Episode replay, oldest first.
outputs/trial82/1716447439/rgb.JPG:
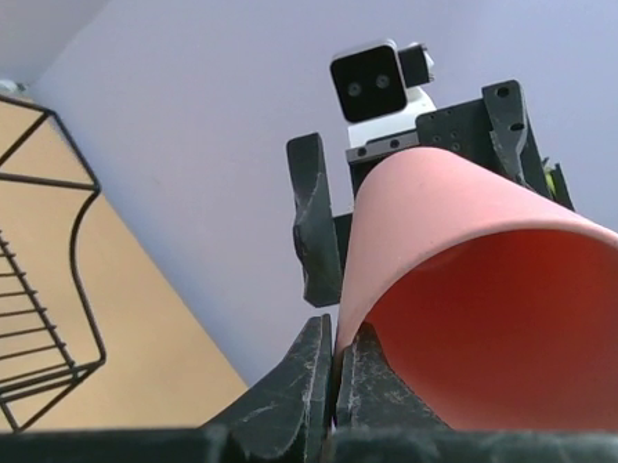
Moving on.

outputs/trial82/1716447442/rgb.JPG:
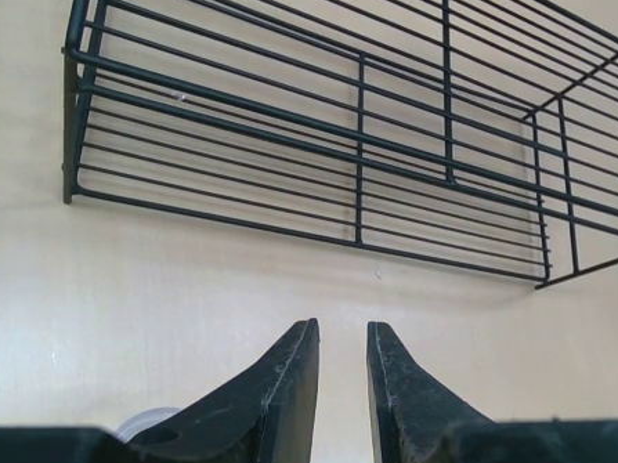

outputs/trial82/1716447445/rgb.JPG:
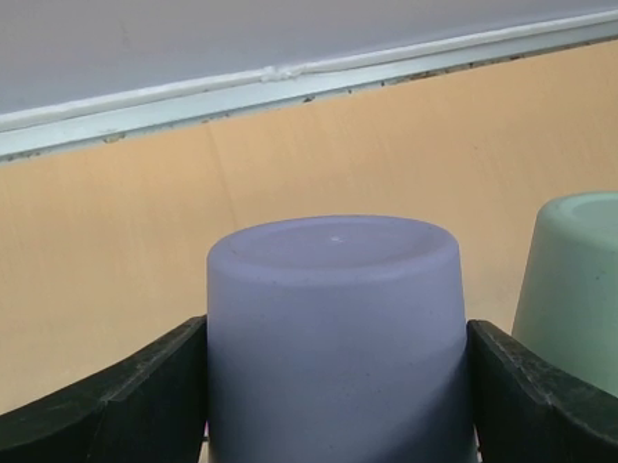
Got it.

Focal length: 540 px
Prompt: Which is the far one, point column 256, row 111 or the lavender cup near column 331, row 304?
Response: That would be point column 256, row 111.

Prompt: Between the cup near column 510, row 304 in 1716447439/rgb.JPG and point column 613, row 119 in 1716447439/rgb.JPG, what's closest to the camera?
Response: Closer: the cup near column 510, row 304 in 1716447439/rgb.JPG

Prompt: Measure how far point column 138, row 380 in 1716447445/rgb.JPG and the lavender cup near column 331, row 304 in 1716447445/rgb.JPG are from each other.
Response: Approximately 38 millimetres.

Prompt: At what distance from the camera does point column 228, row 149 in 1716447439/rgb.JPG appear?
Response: That's 856 millimetres.

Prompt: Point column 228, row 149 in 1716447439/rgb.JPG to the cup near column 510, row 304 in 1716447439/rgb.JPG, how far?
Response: I get 714 millimetres.

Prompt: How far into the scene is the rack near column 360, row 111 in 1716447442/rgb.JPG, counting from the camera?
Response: I'd say 481 millimetres.

